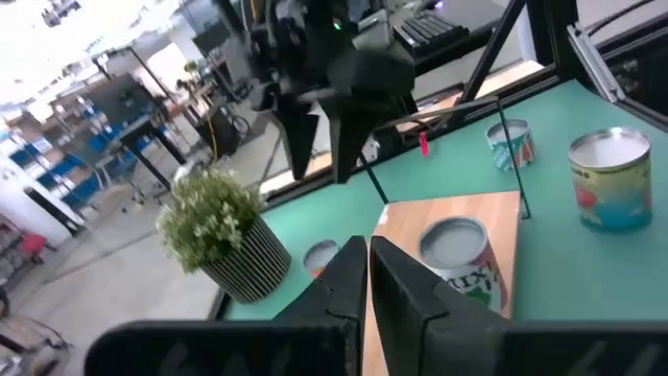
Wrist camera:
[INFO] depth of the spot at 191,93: 4.83 meters
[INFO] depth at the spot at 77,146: 4.78 meters
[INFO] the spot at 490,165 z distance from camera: 0.56 meters
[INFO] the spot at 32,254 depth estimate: 4.67 meters
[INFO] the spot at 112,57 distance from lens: 4.56 meters
